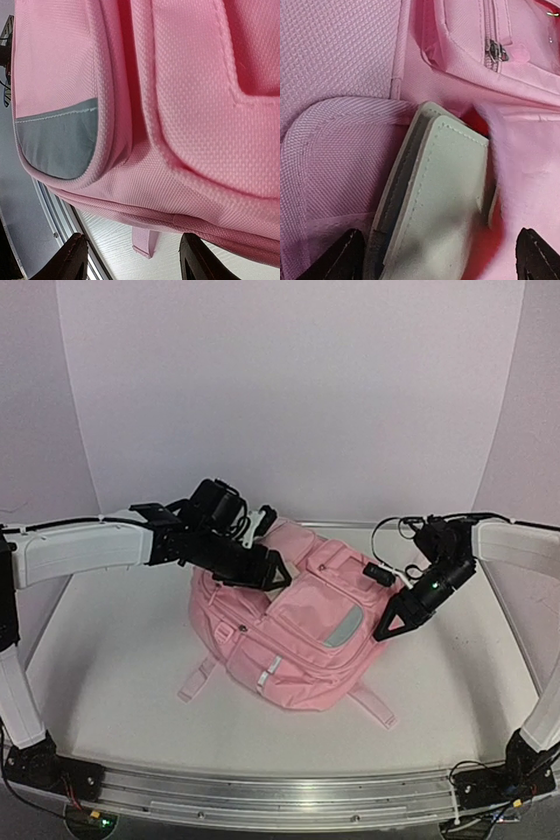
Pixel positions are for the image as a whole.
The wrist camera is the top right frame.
The off-center distance of the pale flat slab at <434, 212> from the gripper centerline is 0.4 cm left.
The along-axis distance from the fingertips to the pale flat slab at <434, 212> works out to 0.9 cm.
In the gripper's frame, the pale flat slab at <434, 212>'s up/down displacement from the approach line is 0.6 cm up.
